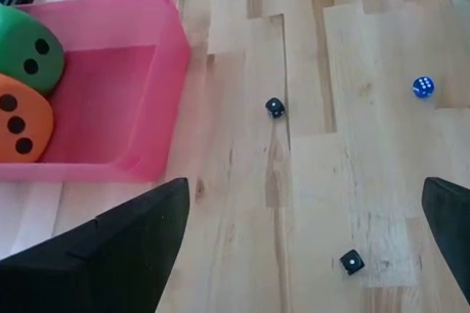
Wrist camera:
1. Is it false that the orange die seen at <1, 120> sits right of the photo's centre?
[A] no
[B] yes
B
2. If the image were mirrored left to right before planning, on which side, left or right, would the bright green die seen at <1, 41> appear?
[A] left
[B] right
B
3. Which is safer from a crop that removes the top part of the photo, the bright green die seen at <1, 41> or the orange die seen at <1, 120>?
[A] the orange die
[B] the bright green die
A
